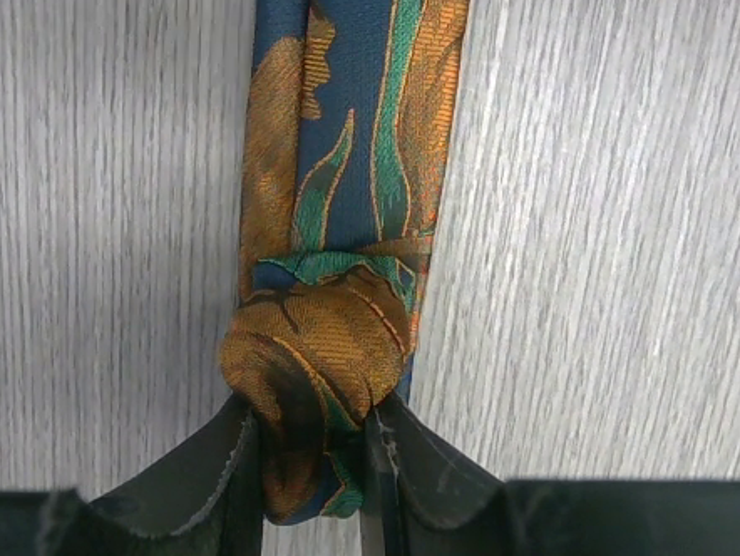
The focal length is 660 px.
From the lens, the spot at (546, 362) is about 158 mm away.
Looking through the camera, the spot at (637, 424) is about 163 mm away.
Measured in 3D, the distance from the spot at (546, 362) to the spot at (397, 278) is 48 mm.
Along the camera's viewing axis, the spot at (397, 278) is 135 mm out.
